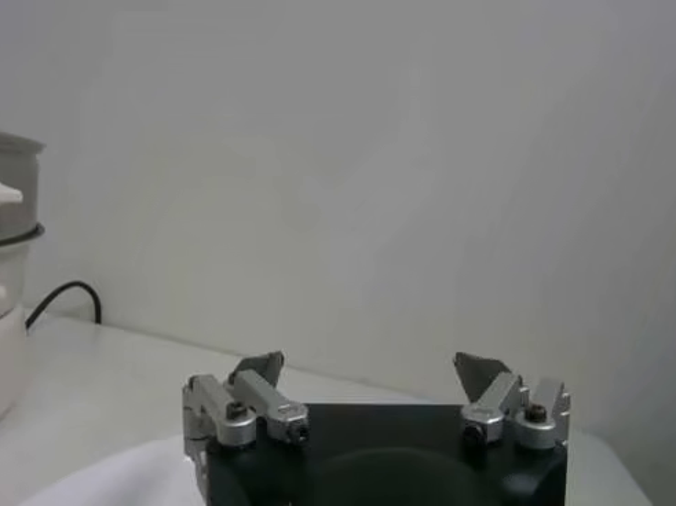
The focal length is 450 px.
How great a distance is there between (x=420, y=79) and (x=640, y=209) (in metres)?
0.26

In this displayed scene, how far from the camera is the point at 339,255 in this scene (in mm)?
515

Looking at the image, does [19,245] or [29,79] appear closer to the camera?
[19,245]

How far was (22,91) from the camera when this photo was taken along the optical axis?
584mm

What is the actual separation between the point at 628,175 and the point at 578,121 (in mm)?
73

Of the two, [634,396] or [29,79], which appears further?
[29,79]

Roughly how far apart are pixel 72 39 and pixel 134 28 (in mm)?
87

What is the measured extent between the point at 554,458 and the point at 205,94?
51.6 cm

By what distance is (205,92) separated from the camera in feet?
1.74

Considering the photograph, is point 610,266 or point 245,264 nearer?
point 610,266

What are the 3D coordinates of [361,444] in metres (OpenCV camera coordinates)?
(0.007, 0.061, 0.142)

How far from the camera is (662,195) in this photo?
436 millimetres

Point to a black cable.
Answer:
(73, 283)

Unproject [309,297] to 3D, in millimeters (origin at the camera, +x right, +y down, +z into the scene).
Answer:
(-34, 52, 529)

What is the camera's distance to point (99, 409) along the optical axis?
0.39 m

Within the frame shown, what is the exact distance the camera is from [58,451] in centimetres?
33.3

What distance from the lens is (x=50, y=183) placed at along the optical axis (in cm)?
58.9

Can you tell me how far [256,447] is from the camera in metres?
0.14
